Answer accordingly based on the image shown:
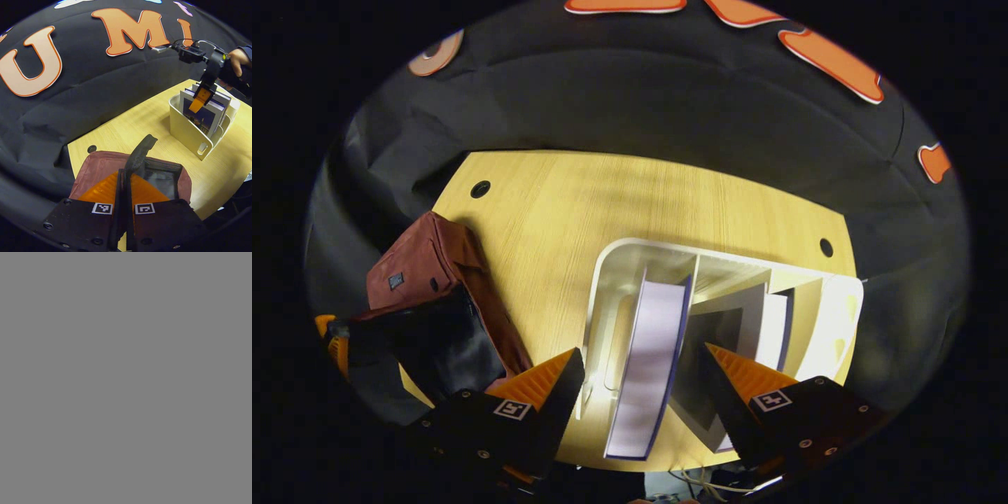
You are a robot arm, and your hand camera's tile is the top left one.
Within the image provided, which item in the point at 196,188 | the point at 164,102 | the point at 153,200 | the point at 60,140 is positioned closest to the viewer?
the point at 153,200

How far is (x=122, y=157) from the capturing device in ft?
1.280

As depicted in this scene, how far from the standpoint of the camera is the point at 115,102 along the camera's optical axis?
589 millimetres

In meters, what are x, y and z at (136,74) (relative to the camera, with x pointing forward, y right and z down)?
(0.507, 0.057, -0.297)

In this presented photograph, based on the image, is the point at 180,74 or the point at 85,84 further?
the point at 180,74

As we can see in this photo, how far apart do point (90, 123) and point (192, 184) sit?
1.985 feet

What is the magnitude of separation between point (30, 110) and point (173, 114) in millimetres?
623

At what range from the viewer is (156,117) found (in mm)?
604

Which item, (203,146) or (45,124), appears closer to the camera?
(203,146)

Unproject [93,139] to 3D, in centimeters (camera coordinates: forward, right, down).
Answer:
(60.7, -18.8, 8.9)

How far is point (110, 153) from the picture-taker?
0.396m

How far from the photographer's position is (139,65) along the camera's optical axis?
46.9 centimetres

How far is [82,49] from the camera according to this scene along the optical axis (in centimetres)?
30.1

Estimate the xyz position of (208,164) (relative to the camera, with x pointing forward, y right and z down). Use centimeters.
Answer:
(34.0, 34.4, 17.6)

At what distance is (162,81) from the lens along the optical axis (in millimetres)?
657

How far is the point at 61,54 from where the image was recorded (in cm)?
27.5

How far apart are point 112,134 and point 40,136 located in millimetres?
413

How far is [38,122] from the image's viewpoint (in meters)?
0.424

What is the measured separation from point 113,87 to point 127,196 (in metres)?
0.511

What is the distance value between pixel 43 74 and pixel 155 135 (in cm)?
57.8

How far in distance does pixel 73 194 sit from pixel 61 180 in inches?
10.66

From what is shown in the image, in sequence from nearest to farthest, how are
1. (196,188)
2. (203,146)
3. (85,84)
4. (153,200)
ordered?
(153,200), (196,188), (203,146), (85,84)
